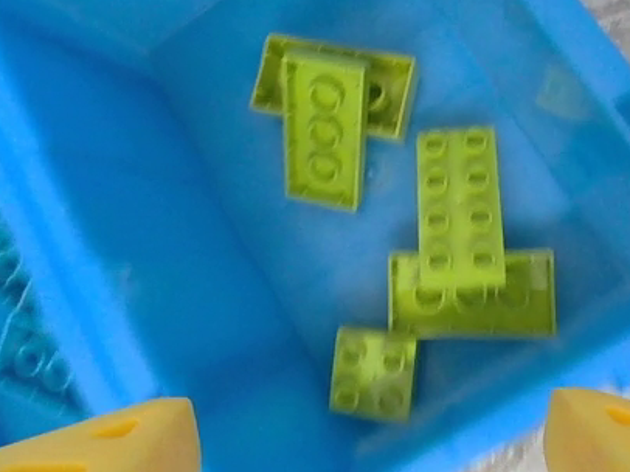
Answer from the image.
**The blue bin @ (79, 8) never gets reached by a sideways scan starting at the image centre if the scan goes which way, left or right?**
right

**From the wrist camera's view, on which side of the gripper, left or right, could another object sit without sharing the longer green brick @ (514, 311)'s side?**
left

